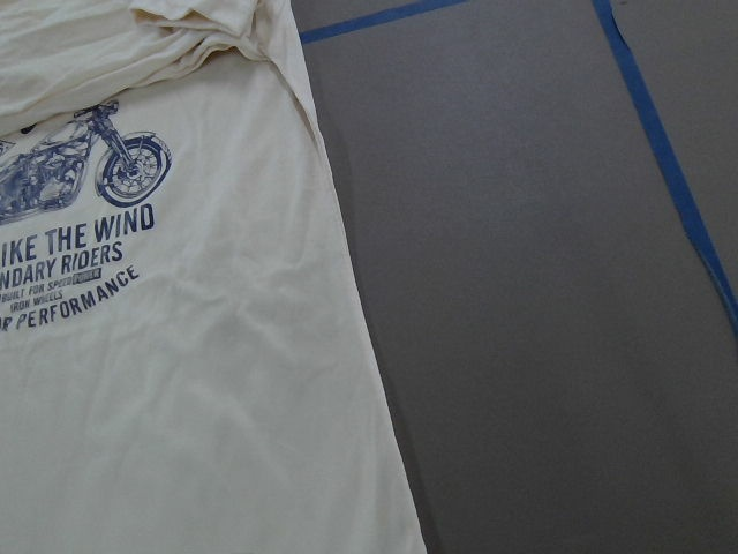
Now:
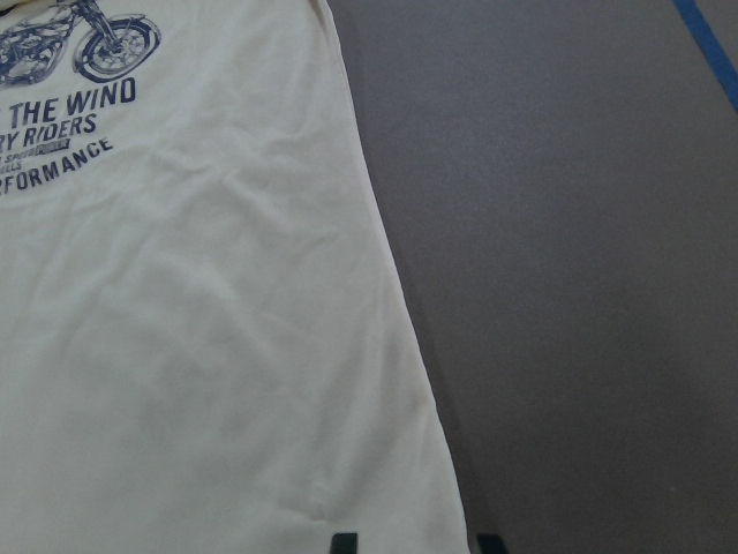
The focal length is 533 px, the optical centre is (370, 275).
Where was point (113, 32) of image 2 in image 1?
[128, 152]
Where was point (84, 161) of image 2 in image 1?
[116, 289]
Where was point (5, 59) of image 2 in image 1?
[34, 180]
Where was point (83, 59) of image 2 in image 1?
[104, 181]
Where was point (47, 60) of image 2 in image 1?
[72, 182]
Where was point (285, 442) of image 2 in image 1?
out of view
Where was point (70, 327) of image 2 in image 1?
[120, 451]
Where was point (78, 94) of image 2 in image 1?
[104, 219]
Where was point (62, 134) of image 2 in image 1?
[94, 262]
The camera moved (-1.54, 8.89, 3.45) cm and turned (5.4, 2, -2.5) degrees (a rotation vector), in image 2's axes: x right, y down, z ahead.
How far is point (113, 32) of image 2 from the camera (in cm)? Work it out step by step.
In image 1: (128, 152)
Lens distortion: small
Corrected for the turn = (128, 152) rotated by (-5.4, -2, 2.5) degrees = (114, 192)
Disparity in y = 192 - 32 = 160 px
Pixels from centre = 192 - 275 = -83 px
Depth = (focal length · move down - pixels from centre · move ahead) / disparity = (533 · 8.89 - (-83) · 3.45) / 160 = (4738.37 - (-286.35)) / 160 = 5024.72 / 160 = 31.4 cm
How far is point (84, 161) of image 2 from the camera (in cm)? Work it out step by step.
In image 1: (116, 289)
Lens distortion: small
Corrected for the turn = (116, 289) rotated by (-5.4, -2, 2.5) degrees = (90, 328)
Disparity in y = 328 - 161 = 167 px
Pixels from centre = 328 - 275 = 53 px
Depth = (focal length · move down - pixels from centre · move ahead) / disparity = (533 · 8.89 - 53 · 3.45) / 167 = (4738.37 - 182.85) / 167 = 4555.52 / 167 = 27.3 cm
